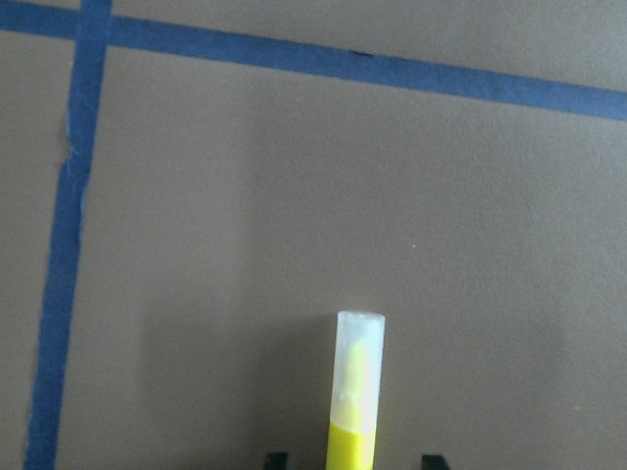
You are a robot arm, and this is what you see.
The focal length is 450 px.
The distance from the camera to the point at (237, 96) comes out to 15.3 centimetres.
The estimated distance from the point at (237, 96) to the point at (477, 144) is 8.5 centimetres.
The point at (37, 70) and the point at (497, 62) sit about 15.6 centimetres from each other.
